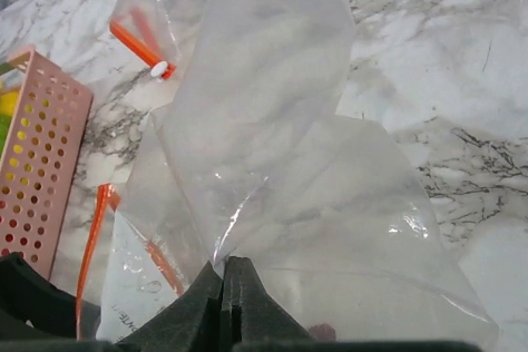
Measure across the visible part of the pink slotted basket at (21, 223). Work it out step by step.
Physical span: about 8.0 cm
Edge pixels: (0, 159), (72, 172)
Span in the image = sqrt((72 - 0)^2 + (172 - 159)^2) = 73 px
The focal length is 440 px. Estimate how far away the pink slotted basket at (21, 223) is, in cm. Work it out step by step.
Depth = focal length * physical span / span in the image = 440 * 8.0 / 73 = 48.2 cm
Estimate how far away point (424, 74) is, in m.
0.28
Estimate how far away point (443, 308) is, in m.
0.22
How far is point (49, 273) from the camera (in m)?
0.47
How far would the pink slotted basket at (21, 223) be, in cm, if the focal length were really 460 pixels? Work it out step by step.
Depth = focal length * physical span / span in the image = 460 * 8.0 / 73 = 50.4 cm
